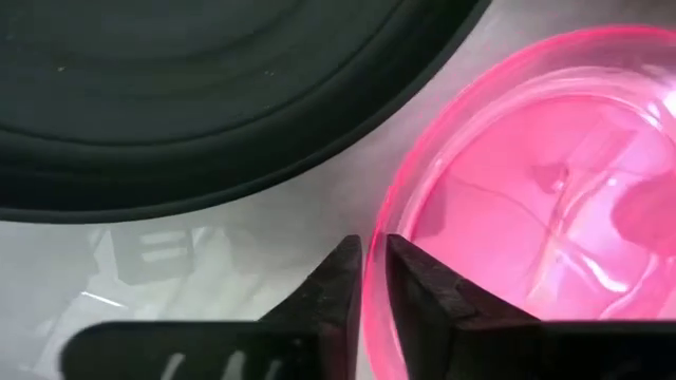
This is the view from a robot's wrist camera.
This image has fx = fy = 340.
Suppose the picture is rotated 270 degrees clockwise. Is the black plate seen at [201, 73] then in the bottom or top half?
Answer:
bottom
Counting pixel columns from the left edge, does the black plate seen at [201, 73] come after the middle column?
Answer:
no
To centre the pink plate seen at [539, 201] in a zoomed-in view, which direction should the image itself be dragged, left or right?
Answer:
left
